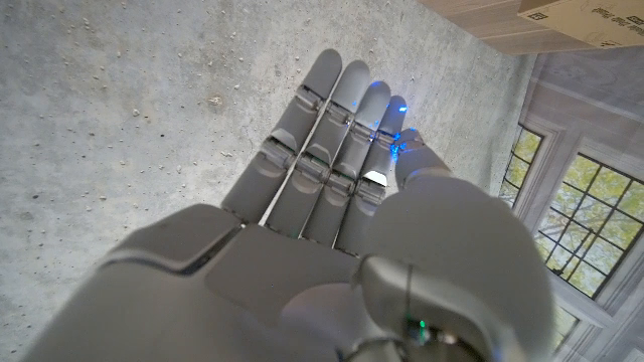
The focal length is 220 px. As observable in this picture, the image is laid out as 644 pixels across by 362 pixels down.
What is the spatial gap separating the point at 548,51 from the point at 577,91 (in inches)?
4.69

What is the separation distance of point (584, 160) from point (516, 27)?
1.178 feet

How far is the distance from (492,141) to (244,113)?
35.18 inches

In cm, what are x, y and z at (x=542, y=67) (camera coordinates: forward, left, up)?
(64.4, -62.4, 32.2)

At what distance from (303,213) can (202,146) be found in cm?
34.4

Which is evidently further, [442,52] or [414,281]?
[442,52]

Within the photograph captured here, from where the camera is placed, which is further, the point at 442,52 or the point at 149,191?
the point at 442,52

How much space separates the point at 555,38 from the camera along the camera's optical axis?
0.524m

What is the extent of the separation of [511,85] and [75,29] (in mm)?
1075

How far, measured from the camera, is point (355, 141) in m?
0.115

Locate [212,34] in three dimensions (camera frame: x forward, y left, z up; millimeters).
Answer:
(333, 169, 212)

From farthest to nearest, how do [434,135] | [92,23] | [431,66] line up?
1. [434,135]
2. [431,66]
3. [92,23]

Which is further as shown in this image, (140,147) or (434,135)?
(434,135)

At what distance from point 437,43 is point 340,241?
62.5 cm

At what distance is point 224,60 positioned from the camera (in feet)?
1.152

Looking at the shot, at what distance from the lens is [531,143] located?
2.207 ft

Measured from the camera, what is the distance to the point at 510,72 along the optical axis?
75.0cm

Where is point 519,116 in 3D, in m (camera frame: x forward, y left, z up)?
(0.716, -0.621, 0.215)

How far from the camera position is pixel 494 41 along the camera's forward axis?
0.610m

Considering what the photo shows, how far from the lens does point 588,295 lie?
0.576 metres

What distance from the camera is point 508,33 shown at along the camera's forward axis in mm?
546

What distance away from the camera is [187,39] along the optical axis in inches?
12.63

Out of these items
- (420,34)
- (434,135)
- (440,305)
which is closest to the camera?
(440,305)
